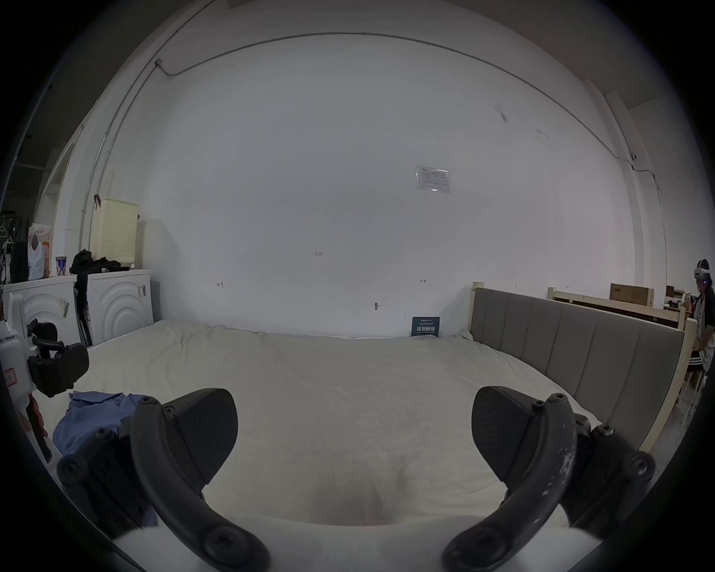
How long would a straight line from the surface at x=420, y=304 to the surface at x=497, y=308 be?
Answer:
Looks like 0.455 m.
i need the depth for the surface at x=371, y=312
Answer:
It's roughly 1.213 m from the lens.
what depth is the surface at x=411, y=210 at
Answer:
Maybe 1.177 m.
